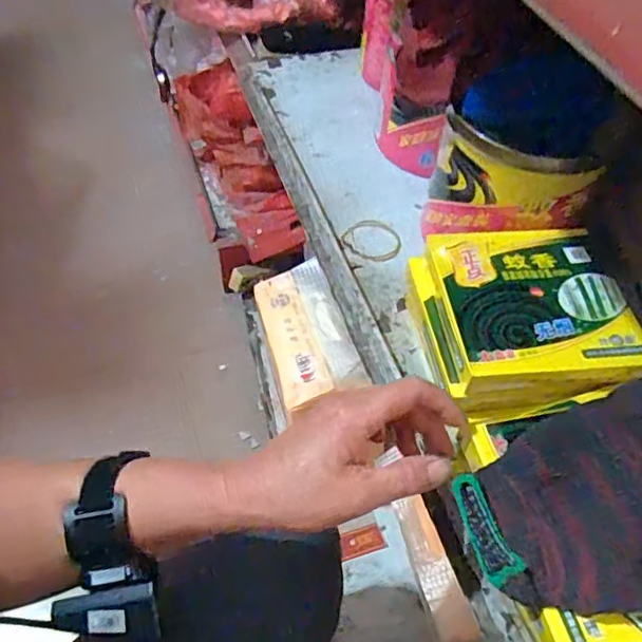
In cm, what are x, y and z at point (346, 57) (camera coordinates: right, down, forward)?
(3.4, -34.5, 78.7)

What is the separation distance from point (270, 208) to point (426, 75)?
58.1 centimetres

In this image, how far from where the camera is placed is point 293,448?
1.133 feet

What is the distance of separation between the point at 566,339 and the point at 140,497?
31.0 cm

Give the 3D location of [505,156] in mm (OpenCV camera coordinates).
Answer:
(146, -131, 478)

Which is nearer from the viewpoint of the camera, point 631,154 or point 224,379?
point 631,154

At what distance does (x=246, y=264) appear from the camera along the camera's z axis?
104.2 centimetres

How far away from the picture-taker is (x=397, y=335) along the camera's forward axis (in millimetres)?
525

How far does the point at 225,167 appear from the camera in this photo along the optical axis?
104.3 centimetres

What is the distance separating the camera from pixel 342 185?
63.6 cm

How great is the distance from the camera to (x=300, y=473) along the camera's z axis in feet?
1.099

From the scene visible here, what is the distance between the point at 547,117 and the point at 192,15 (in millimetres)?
584

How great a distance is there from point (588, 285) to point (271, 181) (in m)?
0.659

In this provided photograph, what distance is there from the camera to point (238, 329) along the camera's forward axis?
1044 millimetres

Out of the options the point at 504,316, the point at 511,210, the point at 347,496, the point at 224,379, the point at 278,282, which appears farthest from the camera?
the point at 224,379

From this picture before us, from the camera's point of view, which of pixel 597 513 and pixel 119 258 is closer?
pixel 597 513

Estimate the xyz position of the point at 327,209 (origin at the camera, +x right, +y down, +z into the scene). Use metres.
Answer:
(0.007, -0.115, 0.623)

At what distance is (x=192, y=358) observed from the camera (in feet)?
3.415

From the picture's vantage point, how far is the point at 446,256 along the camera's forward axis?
0.487 metres

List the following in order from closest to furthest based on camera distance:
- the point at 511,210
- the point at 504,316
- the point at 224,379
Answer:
1. the point at 504,316
2. the point at 511,210
3. the point at 224,379

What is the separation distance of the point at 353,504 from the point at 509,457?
0.344 ft

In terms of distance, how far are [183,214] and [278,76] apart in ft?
1.450

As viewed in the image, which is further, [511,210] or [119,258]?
[119,258]
